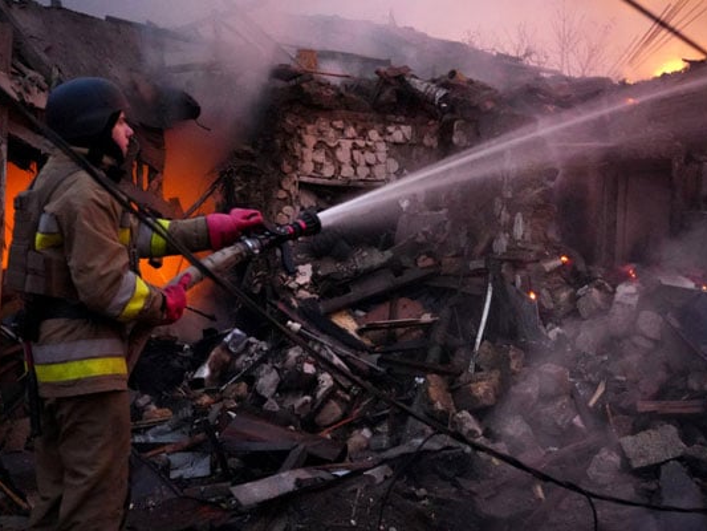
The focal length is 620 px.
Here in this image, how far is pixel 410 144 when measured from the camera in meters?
10.3

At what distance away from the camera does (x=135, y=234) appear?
315 centimetres

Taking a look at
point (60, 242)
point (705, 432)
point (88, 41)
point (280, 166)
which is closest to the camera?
point (60, 242)

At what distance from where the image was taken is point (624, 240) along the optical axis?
28.6 ft

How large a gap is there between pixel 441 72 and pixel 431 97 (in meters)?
10.0

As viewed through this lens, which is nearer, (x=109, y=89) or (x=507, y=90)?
(x=109, y=89)

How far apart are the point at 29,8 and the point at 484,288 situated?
6772 millimetres

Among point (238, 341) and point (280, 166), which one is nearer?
point (238, 341)

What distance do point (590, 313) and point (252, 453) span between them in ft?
15.5

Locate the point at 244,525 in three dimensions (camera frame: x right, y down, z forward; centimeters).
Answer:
(-75, 178, 422)

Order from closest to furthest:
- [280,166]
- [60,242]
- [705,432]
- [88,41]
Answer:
[60,242] < [705,432] < [88,41] < [280,166]

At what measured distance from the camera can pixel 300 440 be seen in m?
5.60

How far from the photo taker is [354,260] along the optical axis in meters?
9.07

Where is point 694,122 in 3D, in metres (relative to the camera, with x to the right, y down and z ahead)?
(4.17, -1.75, 7.66)

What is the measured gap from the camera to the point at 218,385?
25.7 ft

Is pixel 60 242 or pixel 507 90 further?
pixel 507 90

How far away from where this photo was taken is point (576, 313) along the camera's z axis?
320 inches

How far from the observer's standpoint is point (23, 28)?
7190 millimetres

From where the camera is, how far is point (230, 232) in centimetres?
346

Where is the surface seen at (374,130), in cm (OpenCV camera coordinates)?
(34, -219, 1007)

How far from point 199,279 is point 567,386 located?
4.65m

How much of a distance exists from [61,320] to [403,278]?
6047mm

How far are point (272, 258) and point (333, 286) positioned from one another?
43.5 inches
